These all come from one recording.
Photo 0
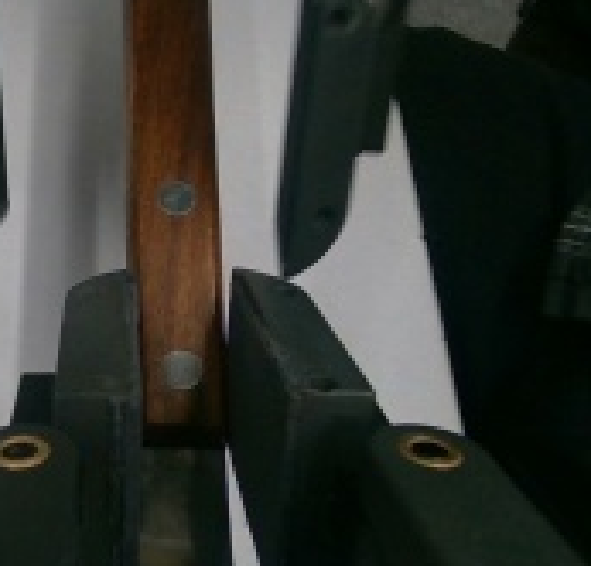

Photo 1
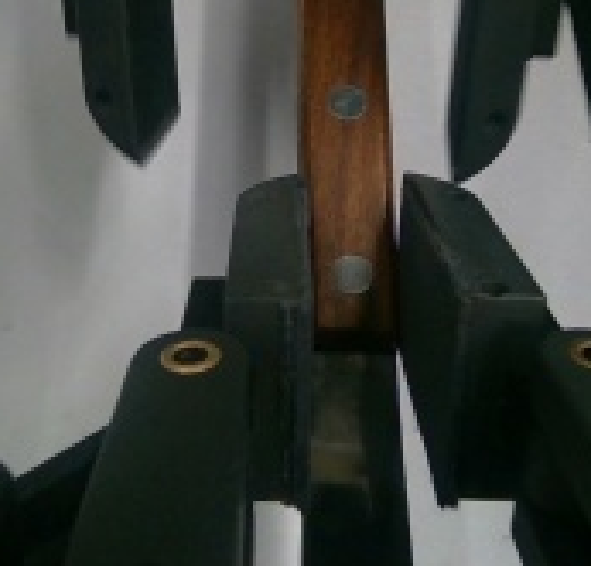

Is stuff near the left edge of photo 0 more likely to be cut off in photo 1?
No.
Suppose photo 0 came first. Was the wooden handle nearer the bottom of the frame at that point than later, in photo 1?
Yes.
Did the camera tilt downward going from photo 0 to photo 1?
Yes.
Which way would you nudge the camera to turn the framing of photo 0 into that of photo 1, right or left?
Left.
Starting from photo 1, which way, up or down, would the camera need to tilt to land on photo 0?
Up.
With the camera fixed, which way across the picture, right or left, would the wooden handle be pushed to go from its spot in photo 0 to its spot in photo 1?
Right.
